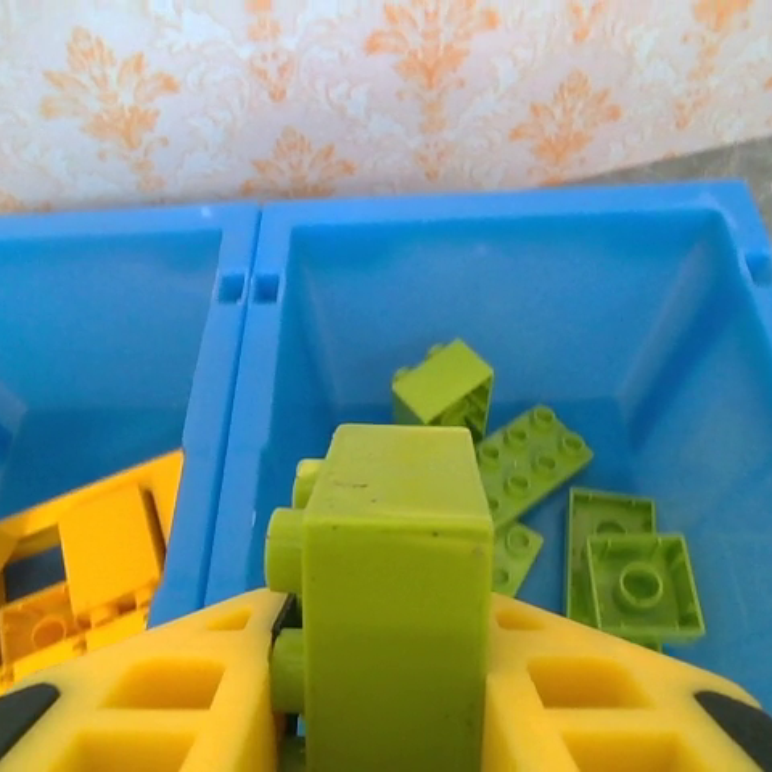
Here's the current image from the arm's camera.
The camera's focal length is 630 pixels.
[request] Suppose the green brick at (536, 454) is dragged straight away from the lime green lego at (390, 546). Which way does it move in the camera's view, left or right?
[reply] Right.
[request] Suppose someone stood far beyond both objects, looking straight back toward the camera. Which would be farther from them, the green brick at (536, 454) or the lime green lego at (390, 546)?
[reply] The lime green lego.
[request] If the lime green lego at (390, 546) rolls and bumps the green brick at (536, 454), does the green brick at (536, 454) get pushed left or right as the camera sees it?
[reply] Right.
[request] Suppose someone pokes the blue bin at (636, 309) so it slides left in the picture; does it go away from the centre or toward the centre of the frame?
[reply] Toward the centre.
